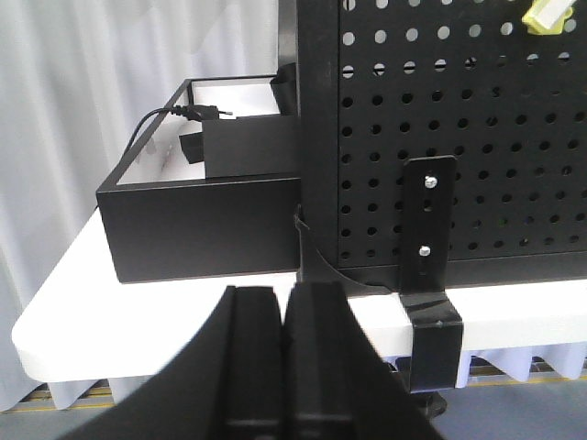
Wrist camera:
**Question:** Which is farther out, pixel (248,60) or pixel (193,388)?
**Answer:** pixel (248,60)

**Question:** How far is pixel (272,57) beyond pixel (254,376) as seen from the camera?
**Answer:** roughly 0.860 meters

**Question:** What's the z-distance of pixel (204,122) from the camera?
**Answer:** roughly 0.304 meters

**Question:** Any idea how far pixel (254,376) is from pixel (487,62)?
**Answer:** roughly 0.217 meters

